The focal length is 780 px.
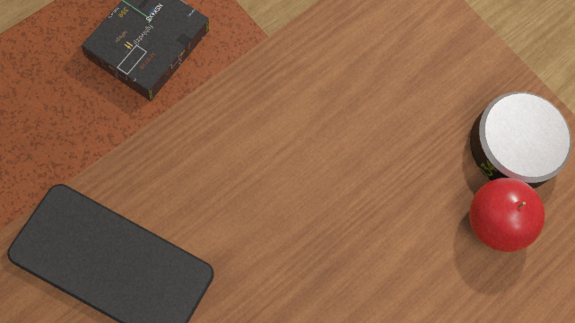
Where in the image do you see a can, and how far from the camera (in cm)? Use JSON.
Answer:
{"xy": [520, 139], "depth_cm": 66.9}

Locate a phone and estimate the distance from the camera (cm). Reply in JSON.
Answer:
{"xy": [111, 265], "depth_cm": 63.1}

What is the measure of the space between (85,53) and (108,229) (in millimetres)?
155

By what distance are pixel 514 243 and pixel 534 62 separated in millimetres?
1012

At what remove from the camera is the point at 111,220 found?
2.104 feet

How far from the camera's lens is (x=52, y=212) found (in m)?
0.639

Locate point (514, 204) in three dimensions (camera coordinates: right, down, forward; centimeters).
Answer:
(18.4, 3.5, 62.6)

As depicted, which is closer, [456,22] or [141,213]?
[141,213]

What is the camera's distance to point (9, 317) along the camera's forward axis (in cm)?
62.0

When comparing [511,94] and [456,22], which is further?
[456,22]

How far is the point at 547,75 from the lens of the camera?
154.8cm

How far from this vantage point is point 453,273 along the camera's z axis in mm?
663

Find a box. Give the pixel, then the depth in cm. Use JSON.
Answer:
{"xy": [146, 38], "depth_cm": 67.6}

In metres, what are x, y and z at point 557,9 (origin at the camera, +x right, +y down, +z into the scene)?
(0.563, -0.317, 1.598)

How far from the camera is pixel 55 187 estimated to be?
2.117 feet

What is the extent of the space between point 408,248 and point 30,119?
13.27 inches

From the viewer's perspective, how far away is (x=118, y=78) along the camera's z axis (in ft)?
2.241

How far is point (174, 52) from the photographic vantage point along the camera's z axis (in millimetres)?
674

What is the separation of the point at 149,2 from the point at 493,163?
33.0 cm
